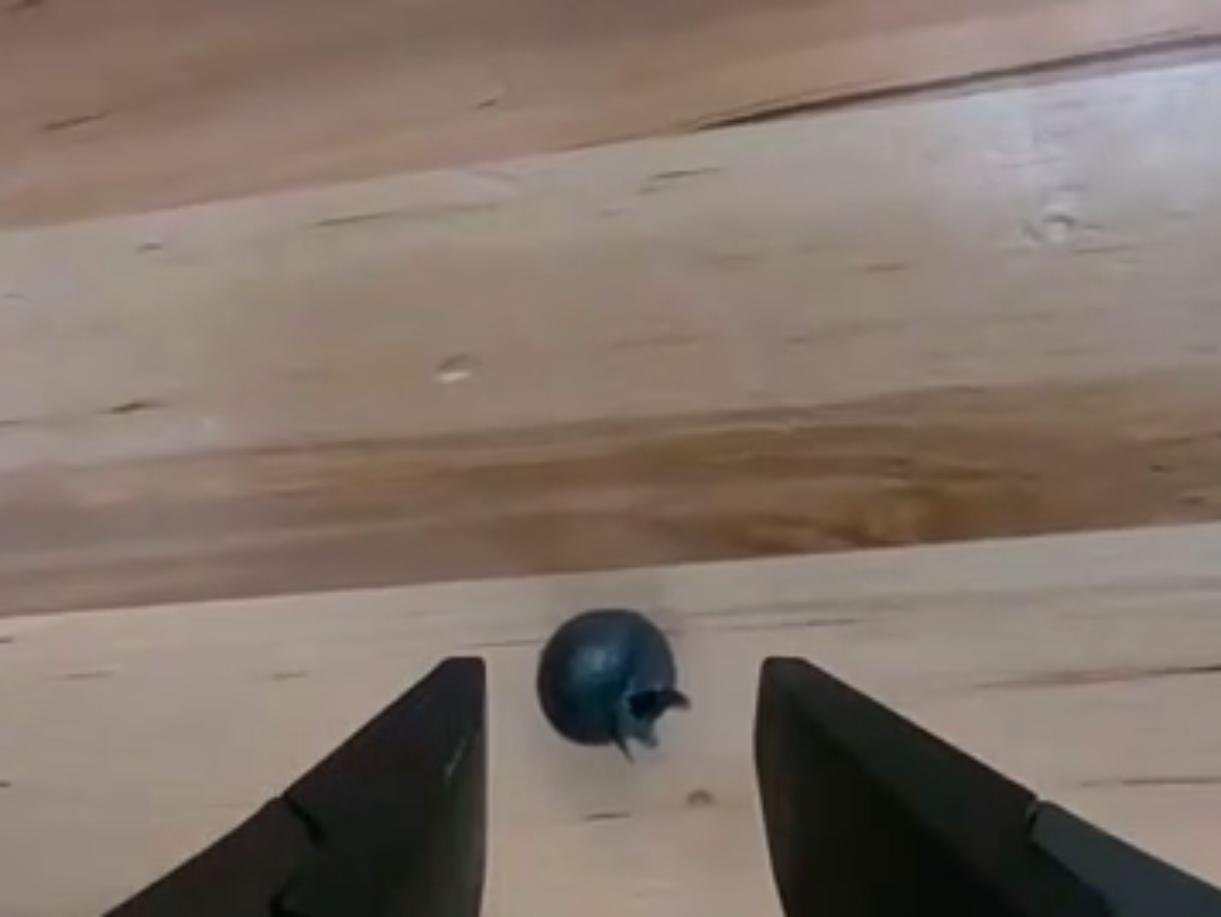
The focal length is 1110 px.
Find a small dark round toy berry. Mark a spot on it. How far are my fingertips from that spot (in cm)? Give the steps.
Where the fingertips would meet: at (643, 716), depth ≈ 11.0 cm
Small dark round toy berry: at (607, 682), depth ≈ 11.7 cm
Ahead = object depth − fingertip depth = 11.7 − 11.0 = 0.7 cm
Right of the fingertips ≈ -0.3 cm
Down from the fingertips ≈ -0.2 cm
Straight-line distance = √(ahead² + right² + down²) = √(0.7² + (-0.3)² + (-0.2)²) = 0.8 cm
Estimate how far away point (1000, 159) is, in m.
0.10
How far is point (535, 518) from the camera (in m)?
0.12
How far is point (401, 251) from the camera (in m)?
0.11
